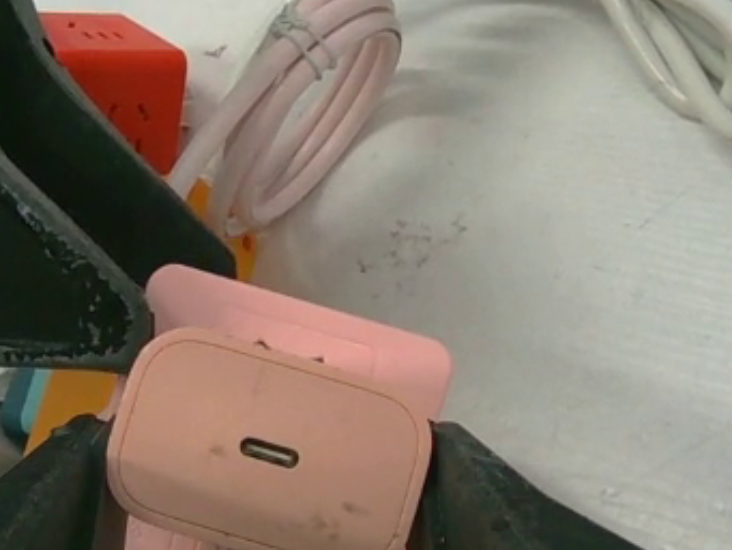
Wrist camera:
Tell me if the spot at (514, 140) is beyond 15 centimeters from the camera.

yes

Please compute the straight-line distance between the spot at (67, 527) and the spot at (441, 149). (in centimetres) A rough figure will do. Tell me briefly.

It's about 24 centimeters.

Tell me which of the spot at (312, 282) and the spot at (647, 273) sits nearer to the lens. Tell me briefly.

The spot at (647, 273), it seems.

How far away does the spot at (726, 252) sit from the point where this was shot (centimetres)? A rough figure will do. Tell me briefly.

Looks like 26 centimeters.

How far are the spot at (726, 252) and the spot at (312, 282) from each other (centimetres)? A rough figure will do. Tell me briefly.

roughly 13 centimeters

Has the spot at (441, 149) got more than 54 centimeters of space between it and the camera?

no

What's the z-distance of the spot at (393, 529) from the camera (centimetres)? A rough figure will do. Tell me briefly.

Close to 13 centimeters.

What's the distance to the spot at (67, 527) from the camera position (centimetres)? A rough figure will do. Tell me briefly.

The spot at (67, 527) sits about 10 centimeters away.

